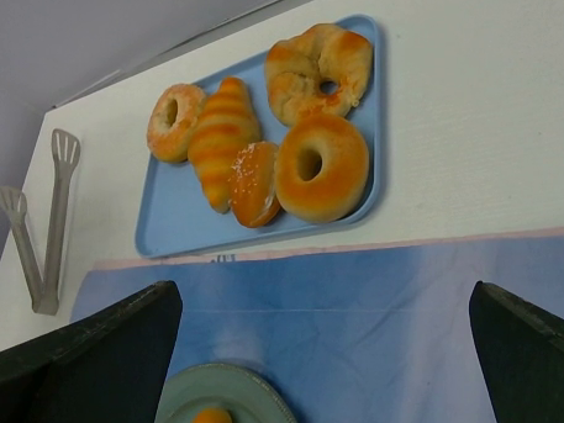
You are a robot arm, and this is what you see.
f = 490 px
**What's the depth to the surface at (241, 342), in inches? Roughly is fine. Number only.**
17

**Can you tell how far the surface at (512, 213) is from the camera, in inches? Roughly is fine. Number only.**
13

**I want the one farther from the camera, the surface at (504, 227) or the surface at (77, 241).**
surface at (77, 241)

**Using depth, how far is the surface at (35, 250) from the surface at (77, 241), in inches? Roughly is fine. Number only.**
4

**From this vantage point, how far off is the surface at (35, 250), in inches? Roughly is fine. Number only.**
28

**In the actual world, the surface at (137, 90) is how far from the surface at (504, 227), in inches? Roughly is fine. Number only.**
22

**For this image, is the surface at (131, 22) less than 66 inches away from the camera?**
yes

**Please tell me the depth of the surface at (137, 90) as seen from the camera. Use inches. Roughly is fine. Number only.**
28

